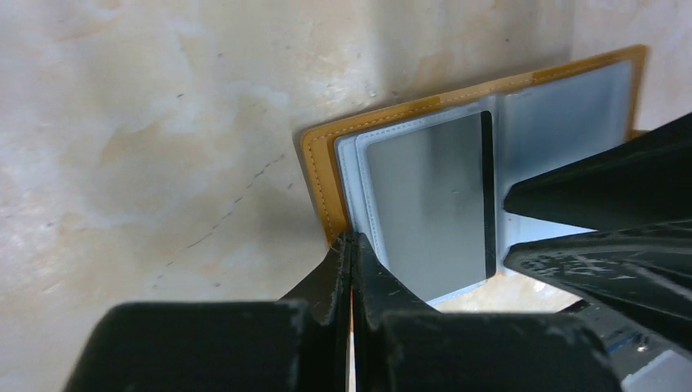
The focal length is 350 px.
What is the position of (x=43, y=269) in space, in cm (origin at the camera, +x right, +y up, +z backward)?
(-10.0, -2.4, -11.3)

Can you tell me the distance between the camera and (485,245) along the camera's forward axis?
171mm

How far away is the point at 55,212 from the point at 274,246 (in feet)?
0.24

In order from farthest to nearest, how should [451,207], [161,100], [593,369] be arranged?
[451,207], [161,100], [593,369]

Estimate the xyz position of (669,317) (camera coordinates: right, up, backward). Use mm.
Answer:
(105, -40, -116)

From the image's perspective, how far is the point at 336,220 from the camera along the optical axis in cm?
14.6

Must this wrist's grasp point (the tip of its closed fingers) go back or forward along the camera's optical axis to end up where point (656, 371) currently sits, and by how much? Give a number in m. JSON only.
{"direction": "forward", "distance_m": 0.197}

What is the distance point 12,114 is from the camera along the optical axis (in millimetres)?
98

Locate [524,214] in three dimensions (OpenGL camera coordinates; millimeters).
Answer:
(74, -8, -150)

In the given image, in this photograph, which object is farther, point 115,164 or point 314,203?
point 314,203

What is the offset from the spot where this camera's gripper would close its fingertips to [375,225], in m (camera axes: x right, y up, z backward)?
(0.010, 0.007, -0.001)

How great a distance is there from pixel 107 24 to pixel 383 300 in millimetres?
109

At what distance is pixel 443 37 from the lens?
0.15 m

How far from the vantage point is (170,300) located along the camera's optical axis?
133 millimetres

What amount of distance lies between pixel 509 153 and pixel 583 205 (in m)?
0.04

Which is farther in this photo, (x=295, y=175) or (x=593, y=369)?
(x=295, y=175)

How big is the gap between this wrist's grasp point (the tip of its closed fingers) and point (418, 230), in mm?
31

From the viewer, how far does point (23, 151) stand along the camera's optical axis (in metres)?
0.10

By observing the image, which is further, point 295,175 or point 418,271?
point 418,271

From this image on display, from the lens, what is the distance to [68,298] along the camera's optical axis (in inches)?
4.66

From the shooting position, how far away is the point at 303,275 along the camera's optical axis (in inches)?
6.06

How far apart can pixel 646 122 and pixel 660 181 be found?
5.48 inches

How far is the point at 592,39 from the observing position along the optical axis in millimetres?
181

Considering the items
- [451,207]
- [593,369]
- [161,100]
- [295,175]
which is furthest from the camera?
[451,207]

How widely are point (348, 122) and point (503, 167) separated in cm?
7.6

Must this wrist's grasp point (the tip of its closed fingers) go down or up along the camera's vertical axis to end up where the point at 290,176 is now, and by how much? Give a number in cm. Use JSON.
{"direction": "up", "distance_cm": 2.7}

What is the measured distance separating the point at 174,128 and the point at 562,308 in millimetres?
270
